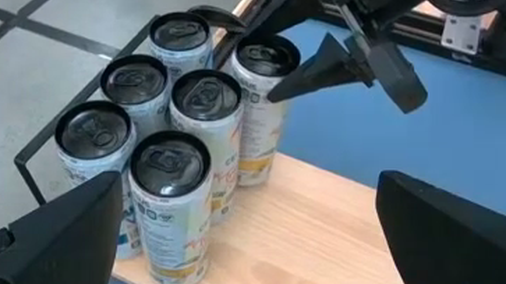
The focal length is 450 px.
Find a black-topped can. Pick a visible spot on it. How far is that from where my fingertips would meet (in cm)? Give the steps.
Where the fingertips would meet: pixel (249, 191), depth: about 11.0 cm
Black-topped can: pixel (169, 158), depth: about 31.7 cm
Forward = object depth - fingertip depth = 31.7 - 11.0 = 20.7 cm
Right of the fingertips: about -3.7 cm
Down from the fingertips: about 1.2 cm
Total distance = sqrt(forward^2 + right^2 + down^2) = sqrt(20.7^2 + (-3.7)^2 + 1.2^2) = 21.1 cm
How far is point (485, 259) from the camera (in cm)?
7.0
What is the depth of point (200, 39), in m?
0.401
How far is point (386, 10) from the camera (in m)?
0.320
